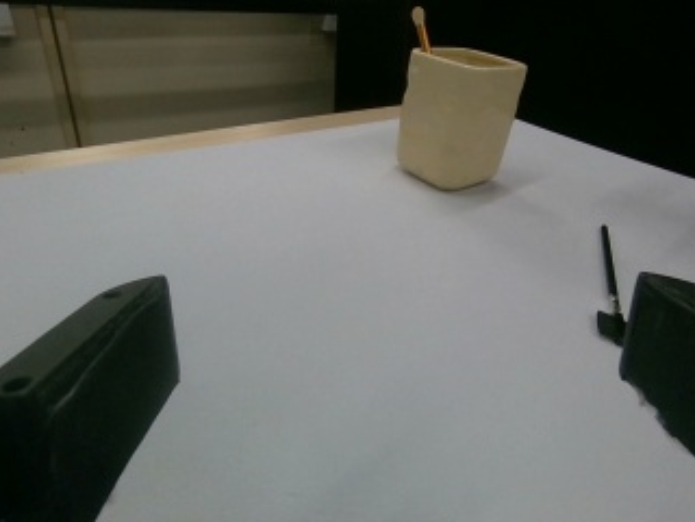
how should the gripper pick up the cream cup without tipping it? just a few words grip opposite sides, keep it upright
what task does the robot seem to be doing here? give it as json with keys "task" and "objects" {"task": "probably picking up the thin black tool and putting it in the cup", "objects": ["thin black tool", "cream cup"]}
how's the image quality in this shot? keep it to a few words a bit soft and grainy, dim background
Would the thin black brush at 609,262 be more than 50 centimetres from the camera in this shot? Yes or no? no
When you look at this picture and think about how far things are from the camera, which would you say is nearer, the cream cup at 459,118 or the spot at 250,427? spot at 250,427
